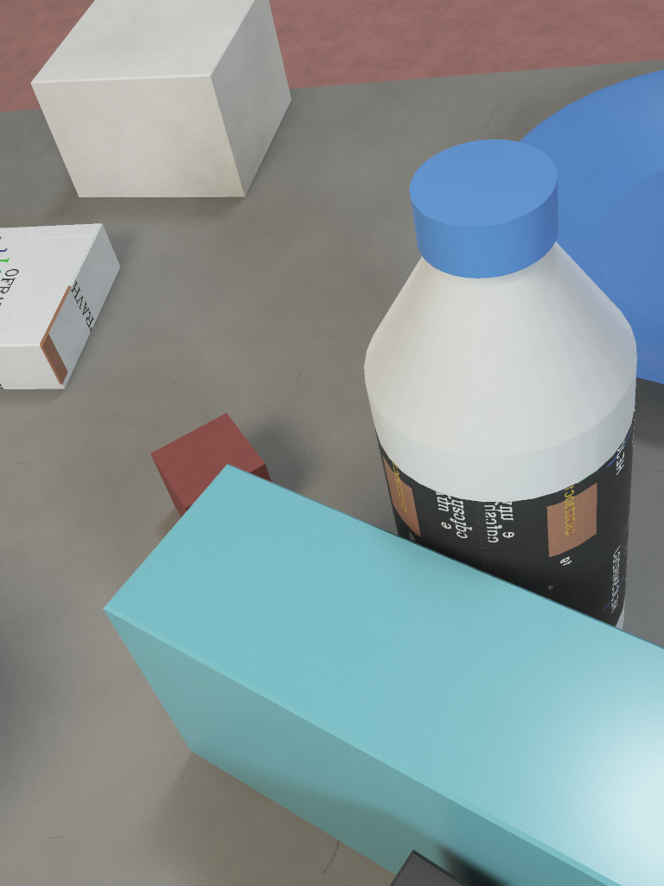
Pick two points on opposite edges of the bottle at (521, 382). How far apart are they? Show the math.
Actual size ≈ 6.2 cm
Endpoints: (365, 374), (635, 388)
Apparent size = √((635 - 365)² + (388 - 374)²) = 270 px
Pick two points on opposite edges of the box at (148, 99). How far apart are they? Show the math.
Actual size ≈ 13.4 cm
Endpoints: (37, 99), (290, 99)
Apparent size = 290 - 37 = 253 px
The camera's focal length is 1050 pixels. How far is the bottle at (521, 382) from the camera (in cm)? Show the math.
Distance = focal length · actual size / apparent size = 1050 · 6.2 / 270 = 24.1 cm
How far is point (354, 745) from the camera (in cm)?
22.4
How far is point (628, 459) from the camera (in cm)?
25.7
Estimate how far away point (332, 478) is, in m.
0.38
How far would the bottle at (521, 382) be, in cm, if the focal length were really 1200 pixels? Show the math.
Distance = focal length · actual size / apparent size = 1200 · 6.2 / 270 = 27.6 cm
